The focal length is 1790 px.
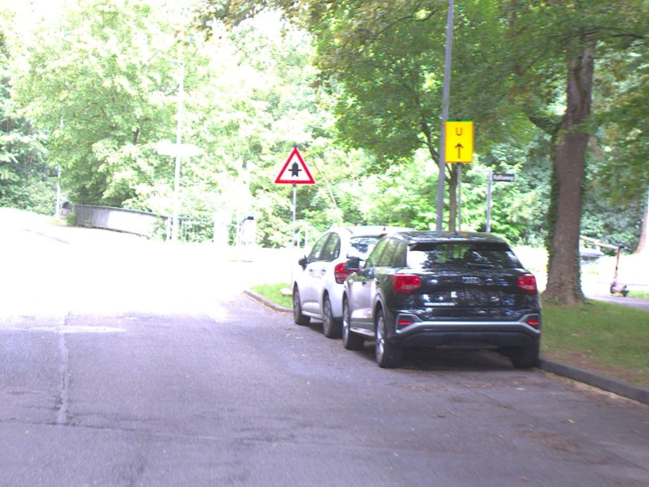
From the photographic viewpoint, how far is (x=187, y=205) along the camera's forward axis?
6193cm

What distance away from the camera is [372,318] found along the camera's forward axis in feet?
70.9

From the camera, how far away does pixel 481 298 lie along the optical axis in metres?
19.3

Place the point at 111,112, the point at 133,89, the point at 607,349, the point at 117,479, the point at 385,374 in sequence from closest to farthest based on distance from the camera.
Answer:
the point at 117,479
the point at 385,374
the point at 607,349
the point at 133,89
the point at 111,112

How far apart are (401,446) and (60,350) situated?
984cm

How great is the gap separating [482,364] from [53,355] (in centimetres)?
505

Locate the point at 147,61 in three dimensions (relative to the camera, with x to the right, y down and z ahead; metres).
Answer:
(-7.15, -7.29, 72.36)

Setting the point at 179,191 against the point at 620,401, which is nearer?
the point at 620,401

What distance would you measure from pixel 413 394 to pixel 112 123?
193 ft

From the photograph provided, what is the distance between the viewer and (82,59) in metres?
74.6

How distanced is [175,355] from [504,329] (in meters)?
4.27

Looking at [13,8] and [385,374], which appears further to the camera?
[13,8]

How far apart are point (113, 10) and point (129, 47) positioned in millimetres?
2737

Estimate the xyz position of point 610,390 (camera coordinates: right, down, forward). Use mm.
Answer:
(2832, 1442, 17799)

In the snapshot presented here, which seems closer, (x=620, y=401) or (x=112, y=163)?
(x=620, y=401)

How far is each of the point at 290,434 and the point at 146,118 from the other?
61.2m

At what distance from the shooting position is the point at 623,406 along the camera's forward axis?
53.0ft

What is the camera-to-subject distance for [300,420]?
48.4 ft

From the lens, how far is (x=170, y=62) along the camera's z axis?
243 feet

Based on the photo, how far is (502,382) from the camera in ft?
61.8

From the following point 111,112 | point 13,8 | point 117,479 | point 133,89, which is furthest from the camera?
point 111,112

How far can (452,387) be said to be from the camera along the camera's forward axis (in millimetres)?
18153

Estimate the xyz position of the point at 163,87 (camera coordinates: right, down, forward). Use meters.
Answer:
(-6.52, -6.26, 72.44)
